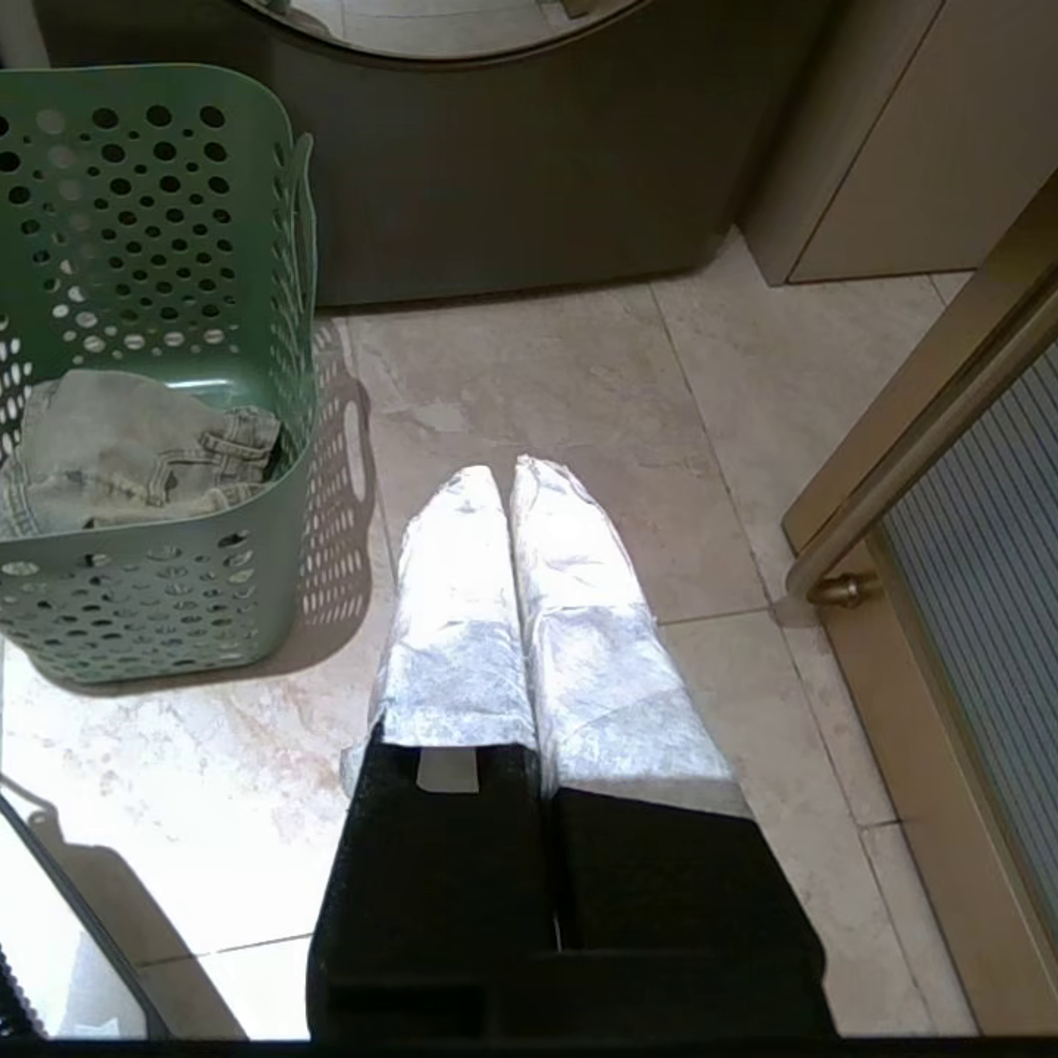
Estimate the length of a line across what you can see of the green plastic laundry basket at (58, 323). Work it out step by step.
Actual size ≈ 44.9 cm
Edge pixels: (49, 71), (73, 682)
Size in pixels = √((73 - 49)² + (682 - 71)²) = 611 px
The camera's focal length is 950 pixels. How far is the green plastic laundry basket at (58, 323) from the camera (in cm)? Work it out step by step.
Distance = focal length × actual size / size in pixels = 950 × 44.9 / 611 = 69.8 cm
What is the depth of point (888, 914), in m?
0.716
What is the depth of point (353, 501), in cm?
86.4
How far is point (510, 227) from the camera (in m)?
0.898
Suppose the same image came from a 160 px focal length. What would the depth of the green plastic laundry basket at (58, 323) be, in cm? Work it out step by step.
Distance = focal length × actual size / size in pixels = 160 × 44.9 / 611 = 11.8 cm
